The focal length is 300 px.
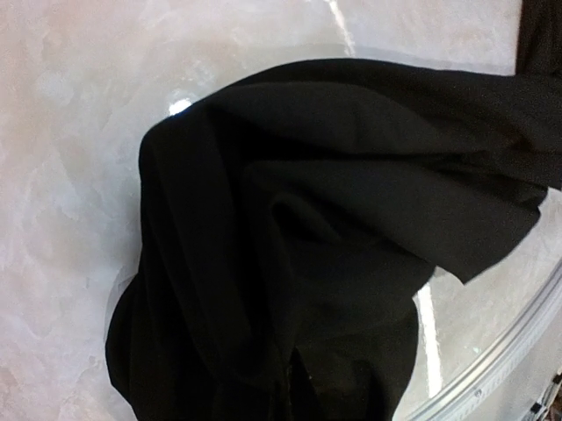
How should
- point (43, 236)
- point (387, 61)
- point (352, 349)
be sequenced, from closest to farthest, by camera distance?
point (43, 236), point (387, 61), point (352, 349)

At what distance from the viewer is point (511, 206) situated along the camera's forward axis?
0.206 m

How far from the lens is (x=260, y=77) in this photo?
0.143m

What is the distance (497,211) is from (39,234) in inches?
12.39

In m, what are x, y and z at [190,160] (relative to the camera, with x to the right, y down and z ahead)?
(-0.040, -0.021, 0.132)

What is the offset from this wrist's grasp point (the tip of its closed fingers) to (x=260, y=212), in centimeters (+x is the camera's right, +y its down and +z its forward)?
(-0.9, -4.9, 5.1)

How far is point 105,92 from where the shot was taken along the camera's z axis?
122 millimetres

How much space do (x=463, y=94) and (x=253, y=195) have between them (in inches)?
6.54

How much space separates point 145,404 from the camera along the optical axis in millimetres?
130

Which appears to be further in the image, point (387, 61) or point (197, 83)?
point (387, 61)

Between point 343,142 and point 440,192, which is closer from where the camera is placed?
point 343,142

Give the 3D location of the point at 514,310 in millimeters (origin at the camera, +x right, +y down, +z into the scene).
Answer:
(285, 127, 269)

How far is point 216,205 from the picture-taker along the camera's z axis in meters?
0.136

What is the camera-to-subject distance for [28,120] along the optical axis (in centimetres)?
11.1

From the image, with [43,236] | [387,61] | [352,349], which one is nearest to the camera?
[43,236]

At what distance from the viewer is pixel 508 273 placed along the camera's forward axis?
0.247 metres

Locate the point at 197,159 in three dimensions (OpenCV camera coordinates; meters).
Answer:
(-0.038, -0.022, 0.133)

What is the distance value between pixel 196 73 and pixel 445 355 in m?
0.308

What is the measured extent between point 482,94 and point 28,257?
0.318 metres

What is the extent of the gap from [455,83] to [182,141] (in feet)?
0.603

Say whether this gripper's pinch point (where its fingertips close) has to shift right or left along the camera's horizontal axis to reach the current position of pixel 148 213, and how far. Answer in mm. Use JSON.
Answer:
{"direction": "left", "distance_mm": 62}

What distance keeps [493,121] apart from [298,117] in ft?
0.549

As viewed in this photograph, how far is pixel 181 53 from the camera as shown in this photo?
0.428 ft

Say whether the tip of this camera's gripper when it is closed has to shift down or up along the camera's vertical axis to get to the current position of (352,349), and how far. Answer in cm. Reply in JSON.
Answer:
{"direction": "down", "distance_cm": 4.5}

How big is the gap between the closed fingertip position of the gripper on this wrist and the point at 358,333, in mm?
109

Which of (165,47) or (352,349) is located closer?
(165,47)

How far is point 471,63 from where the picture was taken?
0.616ft
